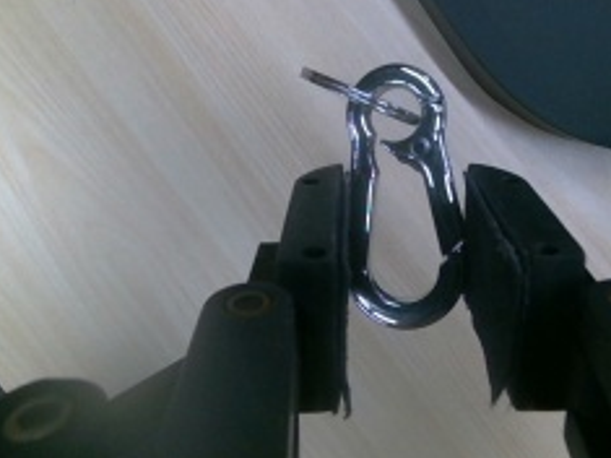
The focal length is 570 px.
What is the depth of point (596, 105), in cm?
20.7
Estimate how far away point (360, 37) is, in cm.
20.8
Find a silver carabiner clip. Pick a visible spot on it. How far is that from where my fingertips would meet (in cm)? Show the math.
Where the fingertips would meet: at (400, 212), depth ≈ 11.2 cm
Silver carabiner clip: at (419, 149), depth ≈ 12.1 cm
Forward = object depth - fingertip depth = 12.1 - 11.2 = 0.9 cm
Right of the fingertips ≈ 0.5 cm
Down from the fingertips ≈ -1.3 cm
Straight-line distance = sqrt(forward^2 + right^2 + down^2) = sqrt(0.9^2 + 0.5^2 + (-1.3)^2) = 1.7 cm
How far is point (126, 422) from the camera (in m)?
0.062
